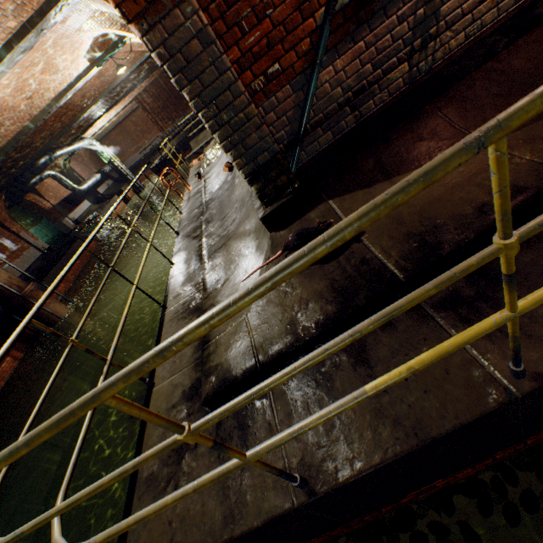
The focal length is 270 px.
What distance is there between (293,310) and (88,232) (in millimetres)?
21120

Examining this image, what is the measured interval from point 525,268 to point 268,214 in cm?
196

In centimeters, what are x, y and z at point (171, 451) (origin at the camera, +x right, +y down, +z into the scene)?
(-81, 146, 220)

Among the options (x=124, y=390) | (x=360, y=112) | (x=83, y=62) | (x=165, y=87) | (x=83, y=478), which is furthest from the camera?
(x=165, y=87)

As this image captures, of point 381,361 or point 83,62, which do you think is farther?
point 83,62

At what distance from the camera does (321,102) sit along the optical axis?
8.25ft

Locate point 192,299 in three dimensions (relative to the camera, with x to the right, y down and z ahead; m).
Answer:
(-1.08, 0.39, 3.69)

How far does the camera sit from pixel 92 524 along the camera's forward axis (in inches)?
334

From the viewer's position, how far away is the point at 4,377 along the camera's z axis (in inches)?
400

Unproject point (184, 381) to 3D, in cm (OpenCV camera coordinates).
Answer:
(-86, 108, 268)

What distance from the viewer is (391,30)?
7.63 ft

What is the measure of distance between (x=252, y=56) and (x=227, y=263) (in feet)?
6.97

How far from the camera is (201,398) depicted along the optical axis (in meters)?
2.40

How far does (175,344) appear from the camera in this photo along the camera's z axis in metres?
0.75

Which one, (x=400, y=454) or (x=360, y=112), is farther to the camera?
(x=360, y=112)

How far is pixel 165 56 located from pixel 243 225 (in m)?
2.04

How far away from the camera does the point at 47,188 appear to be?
2139 centimetres

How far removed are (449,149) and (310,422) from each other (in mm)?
1095

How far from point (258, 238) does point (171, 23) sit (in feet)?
6.22

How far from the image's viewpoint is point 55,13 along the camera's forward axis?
5414 mm

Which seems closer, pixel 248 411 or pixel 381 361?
pixel 381 361

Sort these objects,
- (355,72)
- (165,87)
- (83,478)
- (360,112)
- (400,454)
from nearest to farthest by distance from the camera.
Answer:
(400,454) < (355,72) < (360,112) < (83,478) < (165,87)

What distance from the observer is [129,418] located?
11000mm
